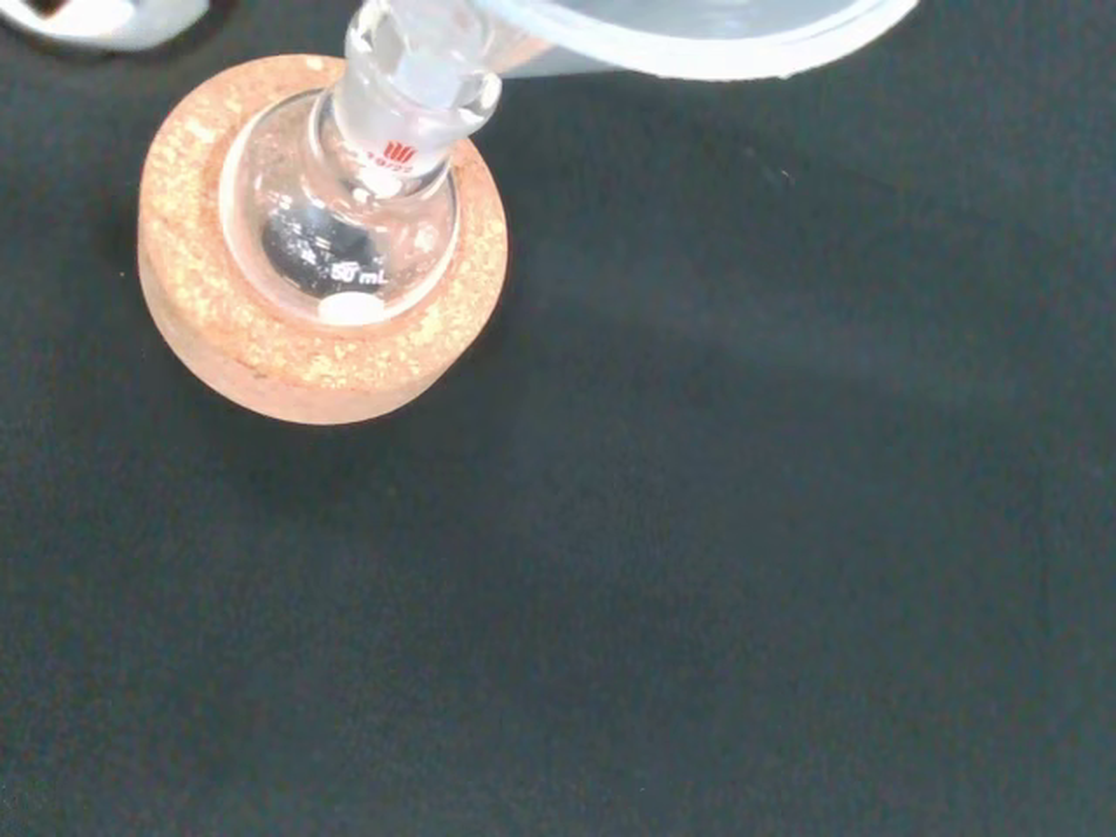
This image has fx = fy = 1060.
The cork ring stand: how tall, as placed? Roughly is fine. around 33 millimeters
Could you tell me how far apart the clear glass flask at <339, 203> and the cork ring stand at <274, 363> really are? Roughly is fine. around 36 millimeters
